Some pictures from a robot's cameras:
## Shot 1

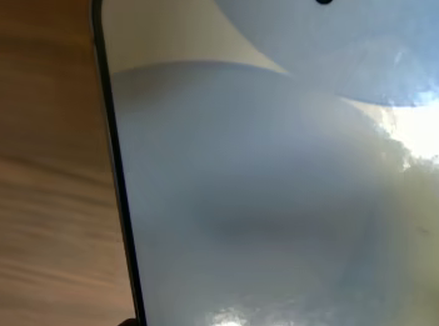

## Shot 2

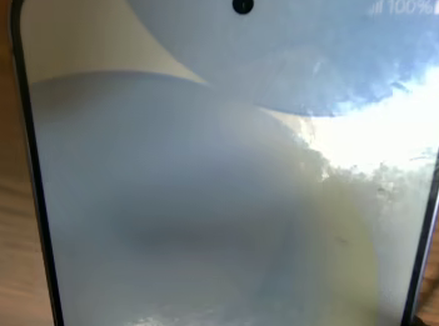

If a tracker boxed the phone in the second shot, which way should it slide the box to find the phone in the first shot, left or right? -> Right.
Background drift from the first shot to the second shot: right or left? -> Left.
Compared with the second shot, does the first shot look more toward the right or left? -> Left.
